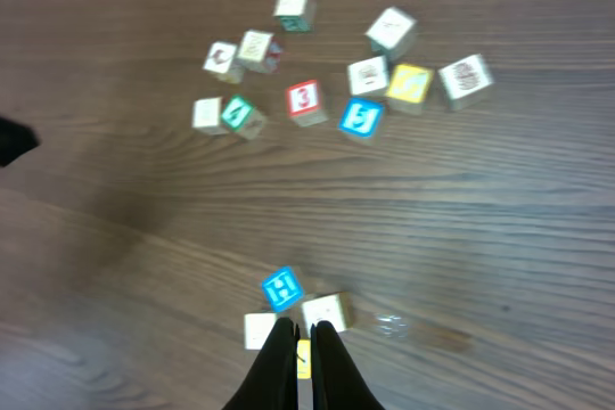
Operator: To shift the view from the blue cube at (283, 288) toward the yellow cube at (406, 95), should the camera pan right or left?
Robot: right
Operator: Taking min over x of the image's centre point and the yellow cube at (406, 95), which would be picked, the centre or the object?
Robot: the centre
